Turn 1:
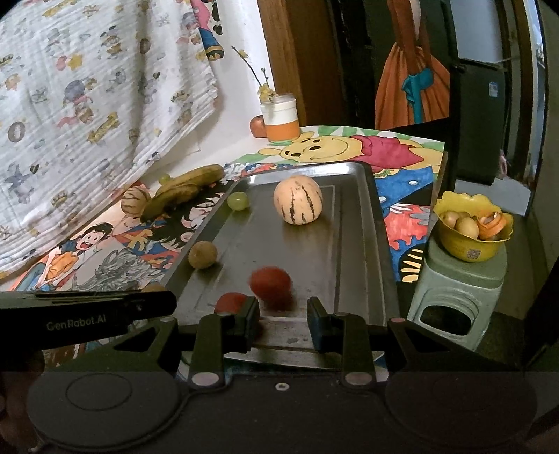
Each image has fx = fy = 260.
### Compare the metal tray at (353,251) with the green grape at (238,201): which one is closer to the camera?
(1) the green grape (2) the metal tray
2

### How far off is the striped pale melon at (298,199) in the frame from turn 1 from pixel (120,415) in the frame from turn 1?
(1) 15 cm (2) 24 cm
2

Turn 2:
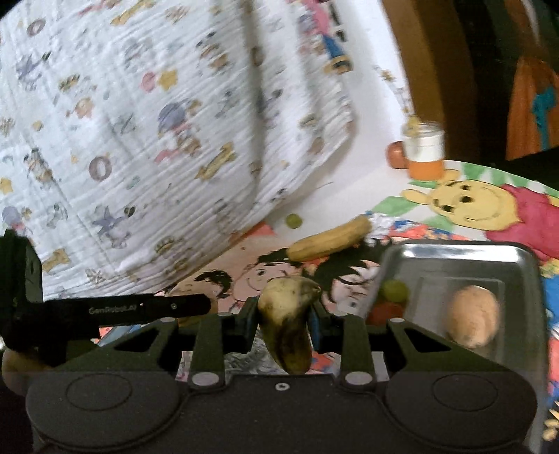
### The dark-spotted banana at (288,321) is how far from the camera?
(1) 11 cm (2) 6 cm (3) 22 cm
1

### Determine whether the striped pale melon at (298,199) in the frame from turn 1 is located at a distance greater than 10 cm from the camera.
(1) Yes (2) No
1

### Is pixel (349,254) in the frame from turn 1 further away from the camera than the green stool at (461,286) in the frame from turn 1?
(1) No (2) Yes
1

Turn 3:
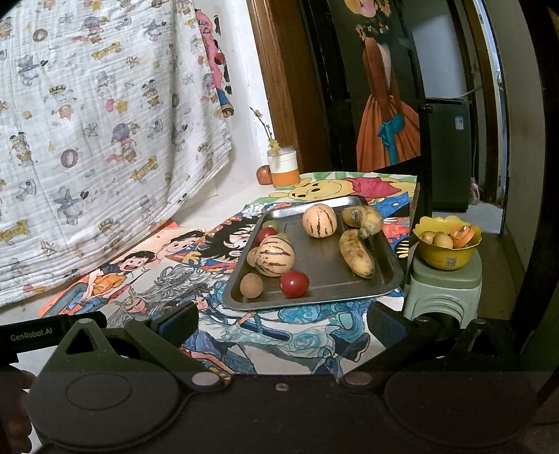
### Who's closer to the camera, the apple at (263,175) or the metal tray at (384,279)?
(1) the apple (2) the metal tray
2

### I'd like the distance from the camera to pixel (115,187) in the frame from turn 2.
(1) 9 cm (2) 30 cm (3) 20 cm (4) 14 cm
2

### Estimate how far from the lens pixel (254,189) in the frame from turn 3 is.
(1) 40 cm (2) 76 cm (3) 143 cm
2

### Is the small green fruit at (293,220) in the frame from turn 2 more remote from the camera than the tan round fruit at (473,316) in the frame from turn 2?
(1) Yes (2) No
1

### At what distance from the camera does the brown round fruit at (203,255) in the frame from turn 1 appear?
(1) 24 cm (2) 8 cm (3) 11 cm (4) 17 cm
1

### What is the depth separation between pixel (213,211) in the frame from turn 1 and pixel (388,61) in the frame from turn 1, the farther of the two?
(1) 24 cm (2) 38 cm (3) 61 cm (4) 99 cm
2

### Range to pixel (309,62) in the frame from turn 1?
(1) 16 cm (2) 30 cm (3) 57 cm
3

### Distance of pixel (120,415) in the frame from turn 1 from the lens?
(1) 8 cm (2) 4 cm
2

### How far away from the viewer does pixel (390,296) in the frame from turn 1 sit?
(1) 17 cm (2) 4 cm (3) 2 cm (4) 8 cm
1

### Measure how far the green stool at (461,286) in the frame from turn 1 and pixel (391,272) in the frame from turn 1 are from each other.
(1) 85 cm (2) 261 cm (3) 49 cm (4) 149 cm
3

